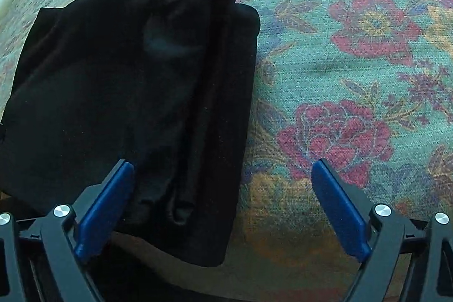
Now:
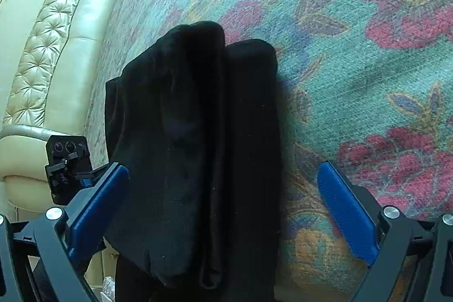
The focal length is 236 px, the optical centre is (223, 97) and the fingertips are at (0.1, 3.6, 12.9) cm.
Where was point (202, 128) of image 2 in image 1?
[203, 53]
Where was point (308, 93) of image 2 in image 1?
[276, 65]
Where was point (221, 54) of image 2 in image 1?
[231, 2]
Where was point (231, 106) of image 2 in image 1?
[227, 44]
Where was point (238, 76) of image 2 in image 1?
[238, 27]
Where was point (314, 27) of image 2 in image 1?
[289, 22]
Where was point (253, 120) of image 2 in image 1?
[240, 62]
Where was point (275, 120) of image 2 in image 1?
[250, 73]
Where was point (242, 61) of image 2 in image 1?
[244, 18]
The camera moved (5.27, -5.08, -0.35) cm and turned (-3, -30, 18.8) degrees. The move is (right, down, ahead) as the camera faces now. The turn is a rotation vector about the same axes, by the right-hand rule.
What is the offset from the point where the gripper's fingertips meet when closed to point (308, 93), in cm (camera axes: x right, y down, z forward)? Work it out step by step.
In image 1: (276, 65)
Lens distortion: small
Without the rotation = (276, 65) rotated by (3, 30, -18.8) degrees = (417, -5)
Shift in x = 417 - 308 = 109 px
Pixels from centre = 417 - 223 = 194 px
Depth = (focal length * move right - pixels from centre * move ahead) / shift = (236 * 5.27 - 194 * (-0.35)) / 109 = (1243.72 - (-67.9)) / 109 = 1311.62 / 109 = 12.0 cm
Right of the camera ≈ 4.5 cm
Down from the camera ≈ -0.2 cm
Offset = (right, down, depth) - fingertips = (4.5, -0.2, 12.0) - (0.1, 3.6, 12.9) = (4.4, -3.8, -0.9) cm
If I closed now, would that point be between the fingertips? no
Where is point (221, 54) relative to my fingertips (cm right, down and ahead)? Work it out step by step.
In image 1: (231, 2)
Lens distortion: small
Without the rotation = (231, 2) rotated by (3, 30, -18.8) degrees = (327, -46)
Shift in x = 327 - 221 = 106 px
Pixels from centre = 327 - 223 = 104 px
Depth = (focal length * move right - pixels from centre * move ahead) / shift = (236 * 5.27 - 104 * (-0.35)) / 106 = (1243.72 - (-36.4)) / 106 = 1280.12 / 106 = 12.1 cm
Right of the camera = (x - centre x) * depth / focal length = (221 - 223) * 12.1 / 236 = -0.1 cm
Down from the camera = (y - centre y) * depth / focal length = (54 - 97) * 12.1 / 236 = -2.2 cm
Offset = (right, down, depth) - fingertips = (-0.1, -2.2, 12.1) - (0.1, 3.6, 12.9) = (-0.2, -5.8, -0.8) cm
If I closed now, would that point be between the fingertips? no
